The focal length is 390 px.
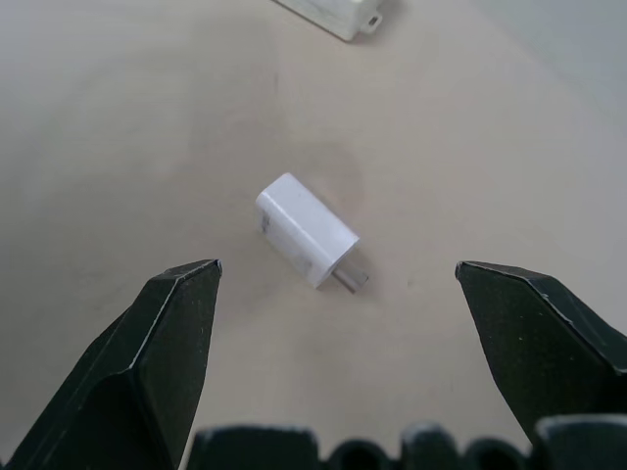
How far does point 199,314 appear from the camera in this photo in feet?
0.284

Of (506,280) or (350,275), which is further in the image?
(350,275)

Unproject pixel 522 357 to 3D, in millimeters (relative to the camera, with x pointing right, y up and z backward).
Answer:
(42, -24, -75)

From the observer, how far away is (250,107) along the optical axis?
23.4 cm

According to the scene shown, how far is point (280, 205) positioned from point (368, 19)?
0.173 metres

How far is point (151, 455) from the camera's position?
0.064 metres

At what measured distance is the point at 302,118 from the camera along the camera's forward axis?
0.781 feet

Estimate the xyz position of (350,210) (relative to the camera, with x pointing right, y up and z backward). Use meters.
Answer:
(0.023, 0.013, -0.220)

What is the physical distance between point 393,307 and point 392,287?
1.1 centimetres

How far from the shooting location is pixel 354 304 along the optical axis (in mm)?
197

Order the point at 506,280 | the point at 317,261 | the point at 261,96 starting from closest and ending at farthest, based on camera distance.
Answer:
the point at 506,280, the point at 317,261, the point at 261,96

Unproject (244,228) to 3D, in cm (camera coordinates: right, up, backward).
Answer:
(-3.4, 0.3, -20.4)

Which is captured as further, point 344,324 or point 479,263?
point 344,324

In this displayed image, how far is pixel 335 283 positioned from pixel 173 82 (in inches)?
5.94

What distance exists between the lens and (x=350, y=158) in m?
0.234

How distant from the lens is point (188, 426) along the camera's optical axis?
75 mm

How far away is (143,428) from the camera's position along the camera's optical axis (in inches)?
2.42

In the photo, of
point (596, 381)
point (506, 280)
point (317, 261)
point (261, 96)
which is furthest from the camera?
point (261, 96)

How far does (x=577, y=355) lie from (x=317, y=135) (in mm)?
195

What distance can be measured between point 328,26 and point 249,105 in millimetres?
89

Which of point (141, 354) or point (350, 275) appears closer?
point (141, 354)

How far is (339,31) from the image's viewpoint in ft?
0.879
